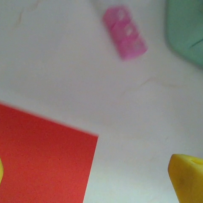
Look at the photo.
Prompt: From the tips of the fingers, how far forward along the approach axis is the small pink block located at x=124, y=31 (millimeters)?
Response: around 210 millimeters

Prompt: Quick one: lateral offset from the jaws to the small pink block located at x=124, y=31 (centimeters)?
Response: 6.3 centimeters right

